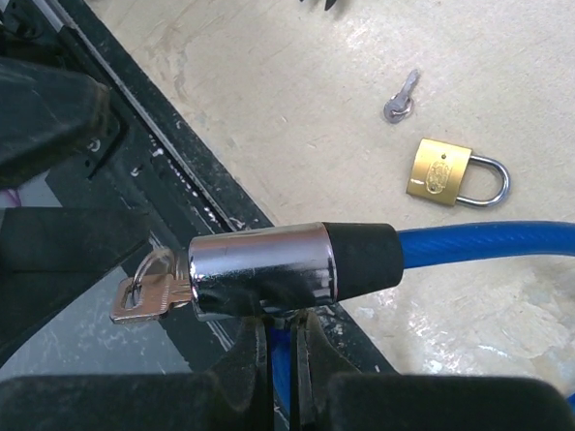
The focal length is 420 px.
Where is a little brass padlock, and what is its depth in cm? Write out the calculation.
Position in the image: (443, 158)
Edge pixels: (413, 164), (508, 191)
Apparent size = sqrt((508 - 413)**2 + (191 - 164)**2) = 99 px
Physical size ~ 5.8 cm
Distance from the camera = focal length * physical size / apparent size = 420 * 5.8 / 99 = 24.6 cm
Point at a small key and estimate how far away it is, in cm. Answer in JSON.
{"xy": [398, 108], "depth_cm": 27.4}
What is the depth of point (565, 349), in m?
0.250
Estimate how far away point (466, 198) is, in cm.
26.1
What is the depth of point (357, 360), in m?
0.310
